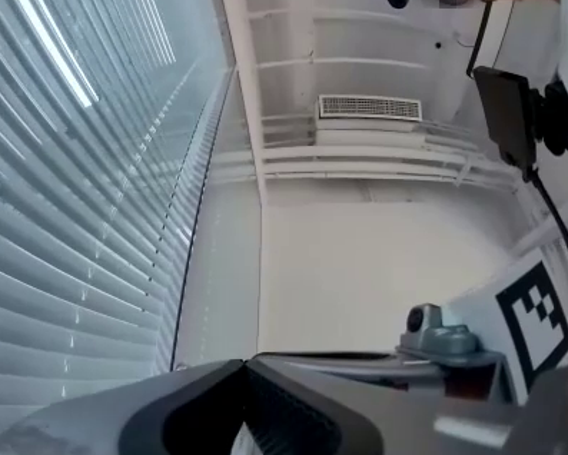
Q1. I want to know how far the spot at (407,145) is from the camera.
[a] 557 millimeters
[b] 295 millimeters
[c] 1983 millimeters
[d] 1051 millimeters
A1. [c]

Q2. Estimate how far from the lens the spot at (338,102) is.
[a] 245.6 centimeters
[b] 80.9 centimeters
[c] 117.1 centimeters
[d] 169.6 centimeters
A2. [d]

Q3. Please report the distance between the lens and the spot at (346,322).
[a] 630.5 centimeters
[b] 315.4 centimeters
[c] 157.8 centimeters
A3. [c]

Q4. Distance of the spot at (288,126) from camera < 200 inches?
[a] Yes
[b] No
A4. [a]

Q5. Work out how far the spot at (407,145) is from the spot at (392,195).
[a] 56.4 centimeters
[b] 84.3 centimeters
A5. [a]

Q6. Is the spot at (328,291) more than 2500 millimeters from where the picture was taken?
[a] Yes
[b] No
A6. [b]

